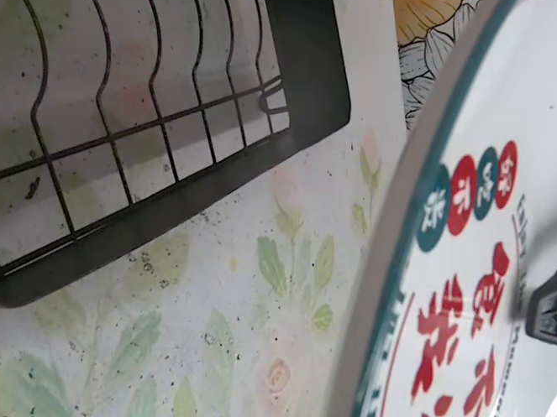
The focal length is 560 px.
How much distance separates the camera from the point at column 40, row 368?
26.1 centimeters
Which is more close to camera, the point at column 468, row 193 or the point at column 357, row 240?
the point at column 468, row 193
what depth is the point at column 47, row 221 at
26.7 centimeters
